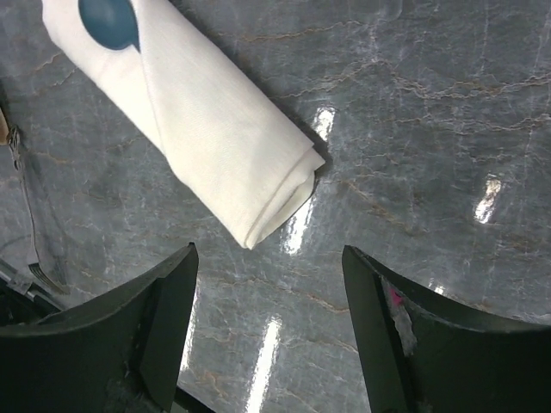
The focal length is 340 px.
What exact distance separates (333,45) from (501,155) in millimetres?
110

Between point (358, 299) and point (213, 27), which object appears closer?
point (358, 299)

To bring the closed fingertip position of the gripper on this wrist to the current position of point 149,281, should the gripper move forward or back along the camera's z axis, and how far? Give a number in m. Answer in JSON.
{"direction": "back", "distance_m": 0.046}

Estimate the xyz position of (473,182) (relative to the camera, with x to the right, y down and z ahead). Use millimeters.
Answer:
(107, -13, 180)

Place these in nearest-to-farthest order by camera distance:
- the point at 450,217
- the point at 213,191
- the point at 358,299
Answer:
the point at 358,299 < the point at 450,217 < the point at 213,191

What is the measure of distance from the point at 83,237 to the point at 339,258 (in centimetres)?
28.0

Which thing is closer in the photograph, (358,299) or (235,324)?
(358,299)

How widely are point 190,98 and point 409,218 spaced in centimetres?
15.4

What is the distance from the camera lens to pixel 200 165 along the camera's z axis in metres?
0.224

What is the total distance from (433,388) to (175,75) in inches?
8.41

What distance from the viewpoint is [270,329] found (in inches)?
10.51

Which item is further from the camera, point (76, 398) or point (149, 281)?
point (149, 281)

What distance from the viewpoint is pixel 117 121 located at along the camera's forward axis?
294 mm

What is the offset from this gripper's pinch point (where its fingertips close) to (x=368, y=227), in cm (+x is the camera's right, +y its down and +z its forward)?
(6.1, -0.8, 6.3)

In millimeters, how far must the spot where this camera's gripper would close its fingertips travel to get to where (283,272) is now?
104

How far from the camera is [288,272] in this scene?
0.811ft

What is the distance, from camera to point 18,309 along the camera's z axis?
1.446 feet

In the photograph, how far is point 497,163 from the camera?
0.567 ft

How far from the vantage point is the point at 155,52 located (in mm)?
216

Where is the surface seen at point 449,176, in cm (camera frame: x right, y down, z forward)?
(9.7, -1.7, 18.4)

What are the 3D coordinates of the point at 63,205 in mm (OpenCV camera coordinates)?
(-228, -2, 361)

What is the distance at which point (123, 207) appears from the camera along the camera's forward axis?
0.316 meters

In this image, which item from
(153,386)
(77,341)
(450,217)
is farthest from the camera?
(450,217)

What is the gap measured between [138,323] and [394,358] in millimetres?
67

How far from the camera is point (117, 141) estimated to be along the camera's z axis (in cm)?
30.0

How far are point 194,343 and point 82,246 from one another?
0.166 meters

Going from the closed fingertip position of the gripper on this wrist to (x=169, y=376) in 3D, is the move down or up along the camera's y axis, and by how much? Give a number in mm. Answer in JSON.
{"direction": "down", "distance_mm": 35}
